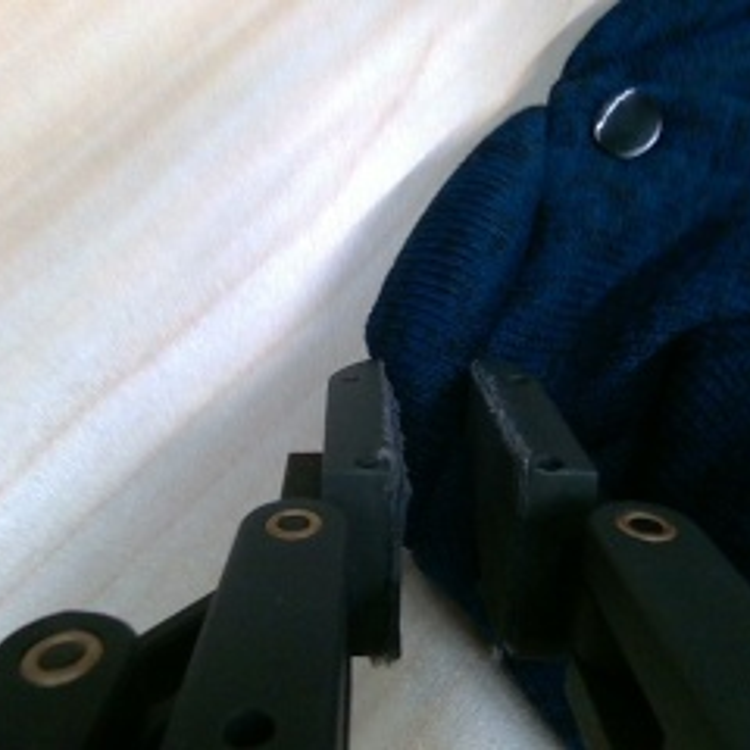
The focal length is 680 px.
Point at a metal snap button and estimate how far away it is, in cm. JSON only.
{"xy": [626, 120], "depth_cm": 11.9}
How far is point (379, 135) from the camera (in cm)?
14.3
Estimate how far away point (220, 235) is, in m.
0.13
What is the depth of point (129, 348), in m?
0.13
